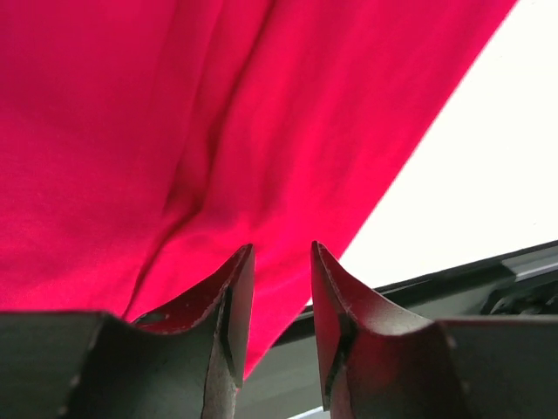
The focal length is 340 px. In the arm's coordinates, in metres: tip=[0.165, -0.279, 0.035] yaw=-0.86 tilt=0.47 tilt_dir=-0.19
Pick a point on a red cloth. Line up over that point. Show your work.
Red cloth: pixel (177, 133)
Spot straight below the gripper: (270, 237)
Gap right in the picture ~ -0.032 m
Gap up in the picture ~ 0.054 m
Picture right, in the arm's axes = (cos(yaw), sin(yaw)) = (cos(-0.86), sin(-0.86)) = (0.652, -0.758)
Picture up, in the arm's axes = (-sin(yaw), cos(yaw)) = (0.758, 0.652)
Move = gap right * picture right + gap up * picture up = -0.032 * (0.652, -0.758) + 0.054 * (0.758, 0.652) = (0.020, 0.059) m
Target = tip + move = (0.165, -0.279) + (0.020, 0.059) = (0.185, -0.220) m
Length of the move = sqrt(0.020**2 + 0.059**2) = 0.062 m
Lined up to begin with (within 0.02 m)? 0.062 >= 0.02, so no
